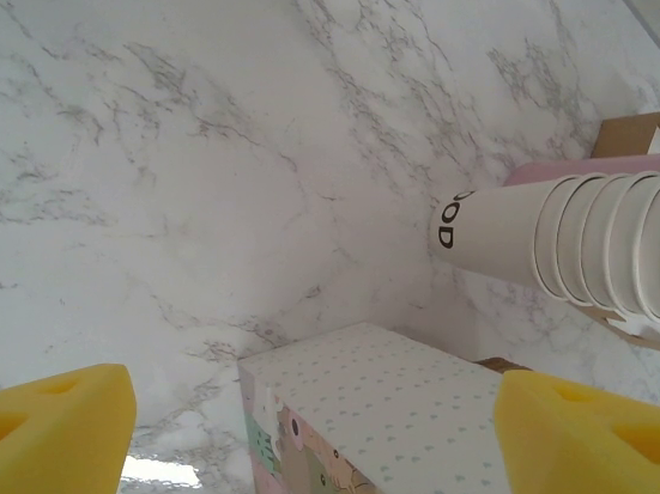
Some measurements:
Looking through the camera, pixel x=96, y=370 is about 84 mm away.
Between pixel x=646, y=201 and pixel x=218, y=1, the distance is 277 mm.
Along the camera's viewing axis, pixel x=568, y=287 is 299 mm out.
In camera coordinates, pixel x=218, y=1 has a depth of 294 mm.
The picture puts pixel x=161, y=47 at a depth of 278 mm.
